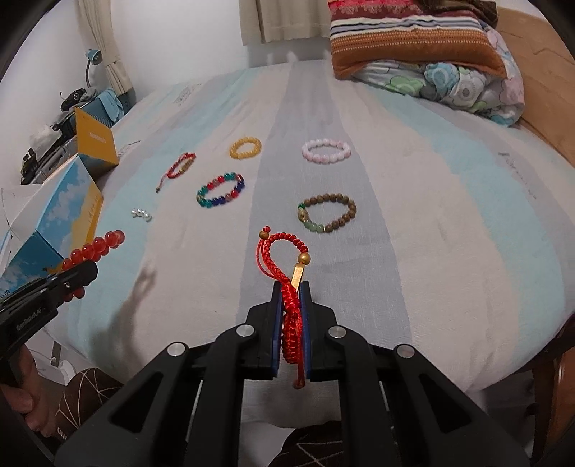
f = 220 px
Along the viewing direction, how far away is the bed at pixel column 413, row 200? Measure in cm. Format: JSON -> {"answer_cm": 24.0}
Along the viewing direction, how far away is the spot at pixel column 434, row 357? Measure in cm. Format: JSON -> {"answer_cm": 13.2}
Along the viewing direction, how far away is the spot at pixel column 228, row 225? Measure in cm. Format: JSON -> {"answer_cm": 24.5}
Along the viewing direction, how far away is the spot at pixel column 402, row 328? Measure in cm. Format: JSON -> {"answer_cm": 15.6}
Along the viewing direction, how far away is the spot at pixel column 315, row 114? Measure in cm. Format: JSON -> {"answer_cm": 45.1}
